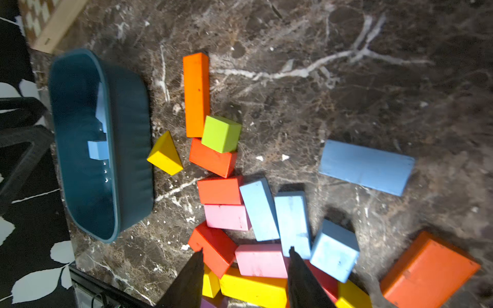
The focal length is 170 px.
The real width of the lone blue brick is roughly 1.1 inches.
